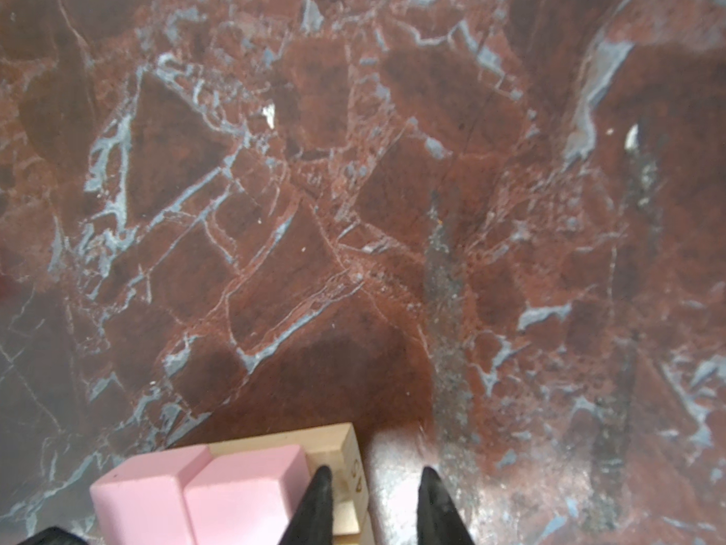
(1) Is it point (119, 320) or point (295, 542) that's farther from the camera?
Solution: My answer is point (119, 320).
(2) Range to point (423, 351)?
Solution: About 10.7 cm.
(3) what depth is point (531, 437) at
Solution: 10.2 cm.
